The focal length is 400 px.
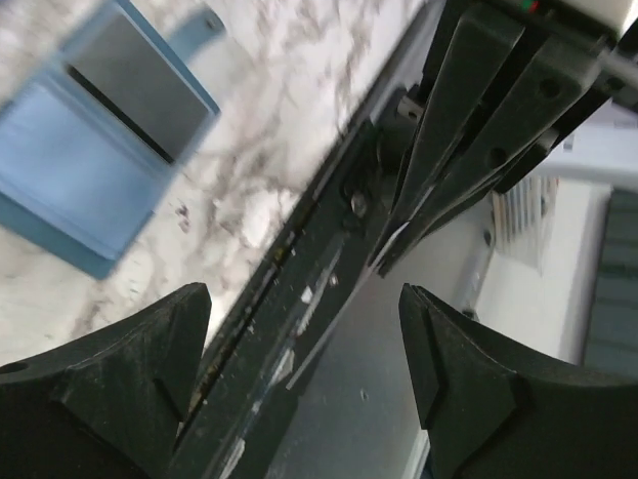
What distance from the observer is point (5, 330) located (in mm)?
229

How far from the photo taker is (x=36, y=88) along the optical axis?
0.224 meters

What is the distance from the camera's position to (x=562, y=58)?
13.6 centimetres

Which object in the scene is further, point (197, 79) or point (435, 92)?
point (197, 79)

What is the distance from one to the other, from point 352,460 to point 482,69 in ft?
1.786

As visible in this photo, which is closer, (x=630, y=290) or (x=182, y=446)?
(x=182, y=446)

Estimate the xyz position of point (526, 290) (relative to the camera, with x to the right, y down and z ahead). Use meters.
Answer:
(1.245, 0.307, 2.377)

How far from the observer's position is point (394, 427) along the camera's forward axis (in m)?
0.646

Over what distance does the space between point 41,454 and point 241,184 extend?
30.3 cm

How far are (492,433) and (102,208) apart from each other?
0.834ft

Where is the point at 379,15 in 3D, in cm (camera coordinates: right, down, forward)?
(7.5, -27.8, 49.9)

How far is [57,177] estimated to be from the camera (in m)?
0.232

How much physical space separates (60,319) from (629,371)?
247.9cm

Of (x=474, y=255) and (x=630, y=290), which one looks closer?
(x=474, y=255)

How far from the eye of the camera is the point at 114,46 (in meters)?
0.250

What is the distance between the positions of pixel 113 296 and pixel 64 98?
129 millimetres

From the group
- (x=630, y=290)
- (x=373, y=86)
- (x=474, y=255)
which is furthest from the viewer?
(x=630, y=290)

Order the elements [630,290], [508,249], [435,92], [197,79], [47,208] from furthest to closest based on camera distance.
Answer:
[630,290] > [508,249] > [197,79] > [47,208] > [435,92]

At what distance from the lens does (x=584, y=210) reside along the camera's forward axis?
2509 millimetres

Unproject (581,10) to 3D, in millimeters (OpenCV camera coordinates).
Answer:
(91, -79, 138)

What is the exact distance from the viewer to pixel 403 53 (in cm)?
55.0

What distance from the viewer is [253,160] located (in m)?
0.362

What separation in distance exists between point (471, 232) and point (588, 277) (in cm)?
191.9
